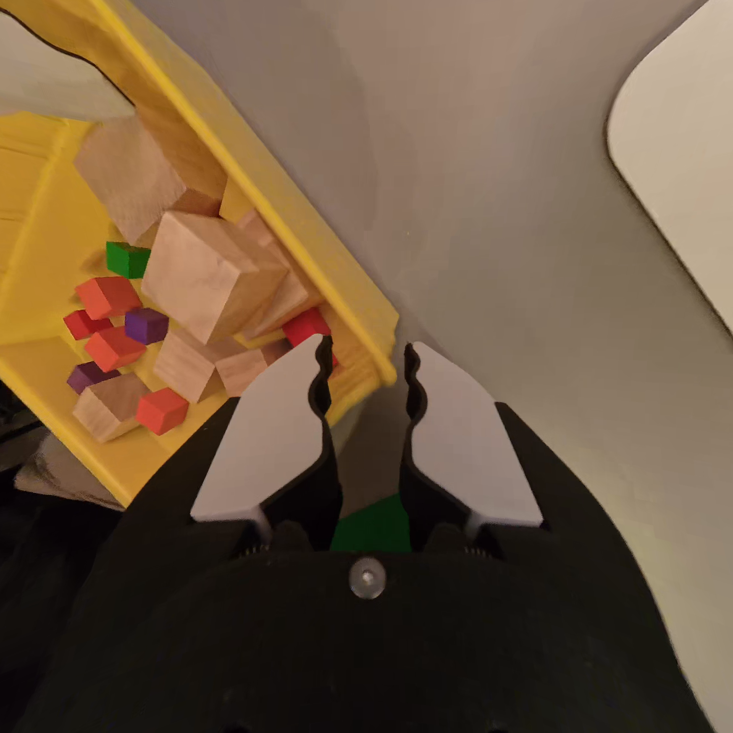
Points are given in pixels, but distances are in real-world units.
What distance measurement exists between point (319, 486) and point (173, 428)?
0.269 metres

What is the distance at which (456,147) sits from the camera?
0.166 metres

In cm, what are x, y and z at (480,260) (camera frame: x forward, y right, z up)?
(18.0, 6.7, 6.2)

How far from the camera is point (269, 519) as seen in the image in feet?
0.206

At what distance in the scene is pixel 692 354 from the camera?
6.59 inches

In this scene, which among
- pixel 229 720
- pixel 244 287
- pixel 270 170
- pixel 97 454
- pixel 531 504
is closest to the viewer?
pixel 229 720

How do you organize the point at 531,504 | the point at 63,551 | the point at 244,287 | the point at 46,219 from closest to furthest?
the point at 531,504 < the point at 244,287 < the point at 46,219 < the point at 63,551

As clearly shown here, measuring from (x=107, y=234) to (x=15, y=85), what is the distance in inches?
5.19

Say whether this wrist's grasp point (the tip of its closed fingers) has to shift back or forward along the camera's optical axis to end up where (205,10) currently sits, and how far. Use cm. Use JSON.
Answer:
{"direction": "forward", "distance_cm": 3.1}

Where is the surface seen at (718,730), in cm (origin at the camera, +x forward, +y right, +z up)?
(24.3, 27.8, -28.8)

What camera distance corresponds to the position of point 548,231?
167 millimetres

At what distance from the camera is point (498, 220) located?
0.171 m

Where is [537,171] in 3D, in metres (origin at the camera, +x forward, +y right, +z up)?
(0.160, 0.089, 0.101)

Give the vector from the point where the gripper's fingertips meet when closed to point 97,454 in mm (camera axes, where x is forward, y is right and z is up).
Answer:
(106, -219, -81)

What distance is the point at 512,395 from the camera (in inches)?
7.91

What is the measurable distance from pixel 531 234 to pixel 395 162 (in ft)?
0.283

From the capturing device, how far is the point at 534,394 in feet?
0.646

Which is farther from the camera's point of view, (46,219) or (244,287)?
(46,219)

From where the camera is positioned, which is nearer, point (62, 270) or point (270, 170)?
point (270, 170)

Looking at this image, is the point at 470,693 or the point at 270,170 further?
the point at 270,170

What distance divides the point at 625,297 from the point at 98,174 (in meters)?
0.291

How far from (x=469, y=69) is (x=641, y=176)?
0.099 m

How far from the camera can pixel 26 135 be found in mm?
161

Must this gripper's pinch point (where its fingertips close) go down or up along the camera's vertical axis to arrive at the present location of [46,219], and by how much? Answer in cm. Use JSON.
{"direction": "up", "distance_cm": 8.4}

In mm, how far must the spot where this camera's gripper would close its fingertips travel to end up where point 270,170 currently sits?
100

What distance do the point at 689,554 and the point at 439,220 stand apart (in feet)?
0.890

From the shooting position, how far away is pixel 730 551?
19.6 cm
